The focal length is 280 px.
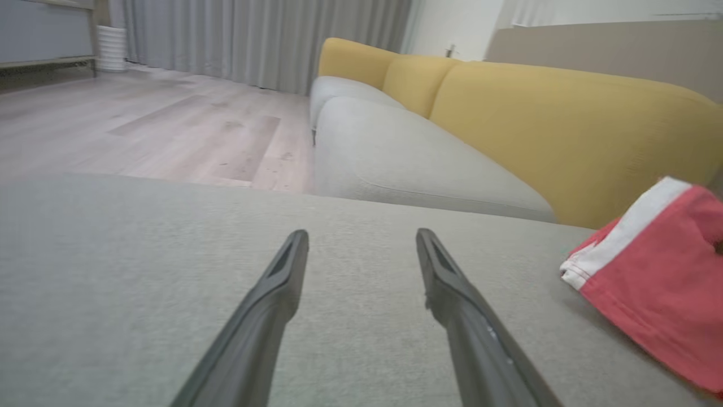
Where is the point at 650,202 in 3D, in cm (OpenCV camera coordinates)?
(26.0, -1.3, 23.7)

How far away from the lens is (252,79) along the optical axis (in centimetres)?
320.9

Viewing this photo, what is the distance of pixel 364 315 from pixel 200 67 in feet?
12.572

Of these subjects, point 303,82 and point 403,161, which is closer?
point 403,161

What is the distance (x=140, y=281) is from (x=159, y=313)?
0.036m

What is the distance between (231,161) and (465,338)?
1.398 m

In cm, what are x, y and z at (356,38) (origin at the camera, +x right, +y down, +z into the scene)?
(-5.3, -207.4, 319.1)

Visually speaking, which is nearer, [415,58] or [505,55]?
[505,55]

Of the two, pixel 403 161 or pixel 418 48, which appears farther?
pixel 418 48

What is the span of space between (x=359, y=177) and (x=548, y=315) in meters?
0.417

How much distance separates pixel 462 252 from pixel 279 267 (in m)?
0.257

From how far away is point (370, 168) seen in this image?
0.603 m

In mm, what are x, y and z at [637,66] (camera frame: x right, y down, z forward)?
(902, -489, 847)

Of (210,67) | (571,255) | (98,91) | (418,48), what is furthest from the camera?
(210,67)

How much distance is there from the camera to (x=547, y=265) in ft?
1.039

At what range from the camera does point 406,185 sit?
576 millimetres

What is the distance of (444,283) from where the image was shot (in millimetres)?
84

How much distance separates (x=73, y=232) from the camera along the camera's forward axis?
0.713ft

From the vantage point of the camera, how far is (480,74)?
117.9cm

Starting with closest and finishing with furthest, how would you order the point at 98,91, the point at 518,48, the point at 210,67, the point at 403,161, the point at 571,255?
the point at 571,255, the point at 403,161, the point at 518,48, the point at 98,91, the point at 210,67

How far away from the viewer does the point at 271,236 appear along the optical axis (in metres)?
0.264

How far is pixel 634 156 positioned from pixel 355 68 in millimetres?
2403

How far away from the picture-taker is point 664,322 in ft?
0.697
